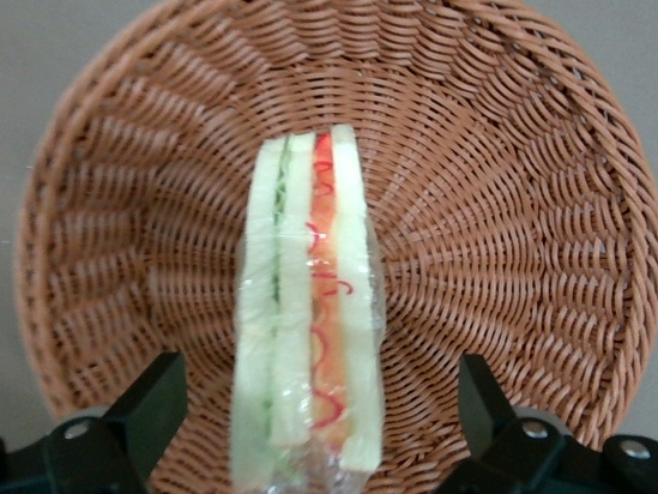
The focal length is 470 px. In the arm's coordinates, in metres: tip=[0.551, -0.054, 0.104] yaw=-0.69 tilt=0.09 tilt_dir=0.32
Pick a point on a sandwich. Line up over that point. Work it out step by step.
Sandwich: at (309, 313)
Going straight down, the gripper lands at: (325, 361)
Gap right in the image ≈ -0.005 m
Gap up in the image ≈ 0.018 m
Image right, in the arm's axes = (cos(yaw), sin(yaw)) = (cos(-0.69), sin(-0.69)) = (0.771, -0.637)
Image up, in the arm's axes = (-sin(yaw), cos(yaw)) = (0.637, 0.771)
Move = gap right × image right + gap up × image up = -0.005 × (0.771, -0.637) + 0.018 × (0.637, 0.771) = (0.008, 0.017) m
Goal = tip + move = (0.551, -0.054) + (0.008, 0.017) = (0.559, -0.037) m
Distance to move = √(0.008² + 0.017²) = 0.019 m
Lined up before the move (within 0.02 m)? 0.019 < 0.02, so yes
